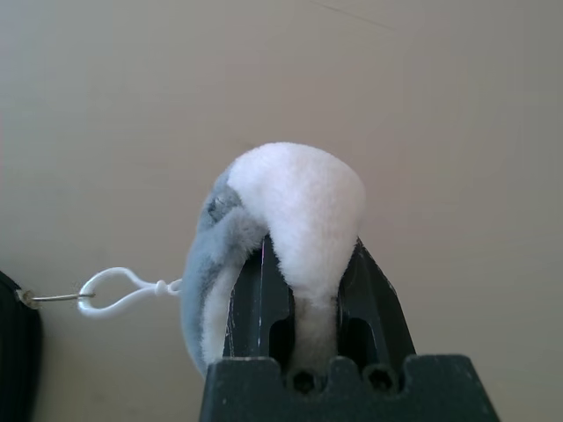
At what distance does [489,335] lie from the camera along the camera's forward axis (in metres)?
0.18

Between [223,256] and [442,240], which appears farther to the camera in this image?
[442,240]

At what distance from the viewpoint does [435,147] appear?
0.26 metres

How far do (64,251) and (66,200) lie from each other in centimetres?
3.8

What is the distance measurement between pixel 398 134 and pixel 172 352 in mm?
217

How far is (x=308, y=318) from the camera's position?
88 millimetres

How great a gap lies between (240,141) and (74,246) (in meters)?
0.13

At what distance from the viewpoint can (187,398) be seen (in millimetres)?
158

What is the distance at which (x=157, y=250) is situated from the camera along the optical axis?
0.20 meters

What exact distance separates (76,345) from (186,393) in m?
0.06

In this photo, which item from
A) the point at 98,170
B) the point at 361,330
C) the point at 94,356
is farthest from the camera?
the point at 98,170

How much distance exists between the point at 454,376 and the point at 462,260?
0.17 meters

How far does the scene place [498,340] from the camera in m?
0.18

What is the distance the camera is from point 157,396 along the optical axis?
0.516ft

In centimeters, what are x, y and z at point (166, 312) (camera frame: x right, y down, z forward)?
(-5.8, 5.3, 18.1)

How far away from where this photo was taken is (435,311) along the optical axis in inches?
7.37

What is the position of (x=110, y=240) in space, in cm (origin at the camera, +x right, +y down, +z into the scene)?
(-9.8, 1.8, 20.4)

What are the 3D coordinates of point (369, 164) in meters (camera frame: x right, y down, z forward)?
(0.067, -0.033, 0.248)

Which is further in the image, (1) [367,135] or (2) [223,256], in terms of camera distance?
(1) [367,135]

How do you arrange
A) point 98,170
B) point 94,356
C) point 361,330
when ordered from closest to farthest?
point 361,330 < point 94,356 < point 98,170

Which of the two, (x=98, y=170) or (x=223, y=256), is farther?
(x=98, y=170)

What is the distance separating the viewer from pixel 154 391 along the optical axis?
159 millimetres

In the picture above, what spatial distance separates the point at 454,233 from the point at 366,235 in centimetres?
5.6
